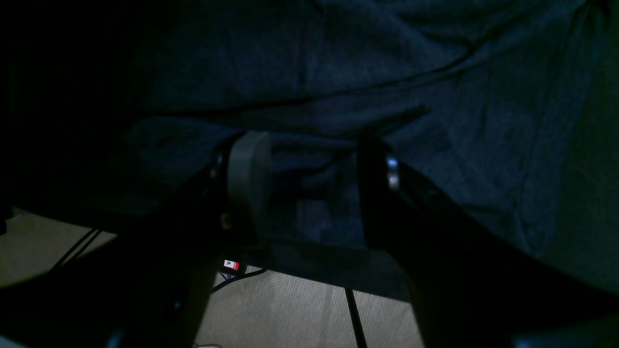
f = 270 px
Depth of the point at (428,48) from the viewer? Use centimeters. Just the number. 13.7
Depth of the point at (273,60) from the viewer? Use centimeters. Just the number. 13.8
Depth of the point at (360,49) from the viewer? Use centimeters. Just the number. 13.7
